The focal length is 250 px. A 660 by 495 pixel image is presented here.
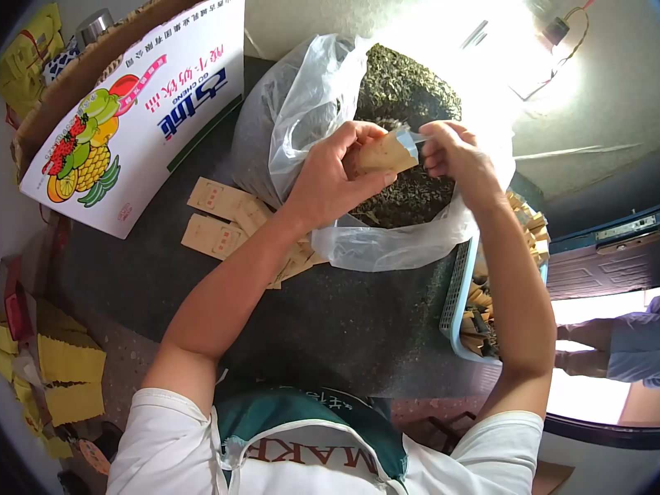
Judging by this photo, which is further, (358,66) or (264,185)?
(264,185)

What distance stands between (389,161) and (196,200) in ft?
0.984

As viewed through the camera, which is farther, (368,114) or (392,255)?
(368,114)

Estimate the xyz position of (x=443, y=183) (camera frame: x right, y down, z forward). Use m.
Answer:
(0.164, -0.091, 0.330)

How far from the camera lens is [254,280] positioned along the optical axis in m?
0.273

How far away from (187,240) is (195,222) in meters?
0.030

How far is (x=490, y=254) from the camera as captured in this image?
241mm

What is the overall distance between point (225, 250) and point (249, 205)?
0.077 metres

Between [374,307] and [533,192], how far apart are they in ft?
2.024

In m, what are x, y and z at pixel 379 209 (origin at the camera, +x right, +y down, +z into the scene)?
(0.060, -0.047, 0.305)

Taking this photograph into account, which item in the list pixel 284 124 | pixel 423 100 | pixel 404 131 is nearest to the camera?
pixel 404 131

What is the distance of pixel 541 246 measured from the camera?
0.393 meters

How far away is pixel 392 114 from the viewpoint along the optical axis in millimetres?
329

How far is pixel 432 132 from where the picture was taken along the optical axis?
10.79 inches

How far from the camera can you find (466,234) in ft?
0.966

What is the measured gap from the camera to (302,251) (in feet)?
1.155

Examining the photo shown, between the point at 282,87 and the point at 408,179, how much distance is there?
0.223 meters

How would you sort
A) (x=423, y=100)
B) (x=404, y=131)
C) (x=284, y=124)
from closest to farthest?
(x=404, y=131), (x=284, y=124), (x=423, y=100)

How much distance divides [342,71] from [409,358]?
44.7 cm

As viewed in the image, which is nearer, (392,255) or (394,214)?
(392,255)

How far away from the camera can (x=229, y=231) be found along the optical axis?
1.138 feet

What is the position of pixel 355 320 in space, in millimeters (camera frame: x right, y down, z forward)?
(40, 116, 388)

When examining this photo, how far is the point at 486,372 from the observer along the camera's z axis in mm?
418
